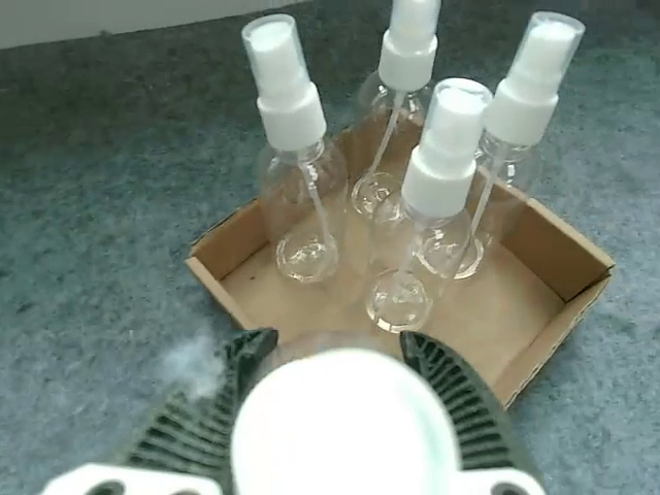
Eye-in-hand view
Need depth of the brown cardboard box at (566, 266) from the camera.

About 24.8 cm.

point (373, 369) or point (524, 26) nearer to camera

The closer one is point (373, 369).

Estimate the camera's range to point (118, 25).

About 35.1 cm from the camera.

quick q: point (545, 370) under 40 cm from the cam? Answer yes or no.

Yes

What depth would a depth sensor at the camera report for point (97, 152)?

Around 30.6 cm.

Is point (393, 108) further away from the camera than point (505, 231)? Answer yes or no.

No

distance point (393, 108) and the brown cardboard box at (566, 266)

Just about 12.7 cm.

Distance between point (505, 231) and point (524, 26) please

Close to 21.9 cm.

